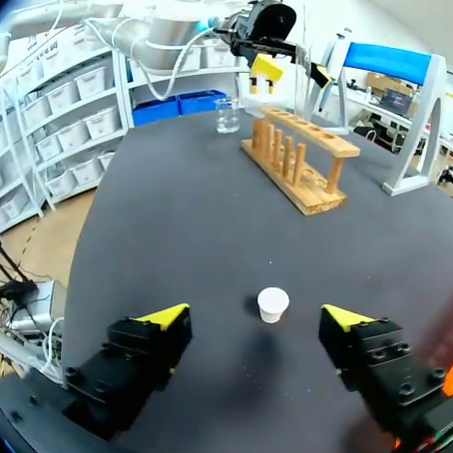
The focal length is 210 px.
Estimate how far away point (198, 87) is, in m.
1.874
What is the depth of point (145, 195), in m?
0.288
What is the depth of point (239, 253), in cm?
21.0
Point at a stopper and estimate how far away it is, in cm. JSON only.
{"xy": [273, 302], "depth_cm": 14.5}
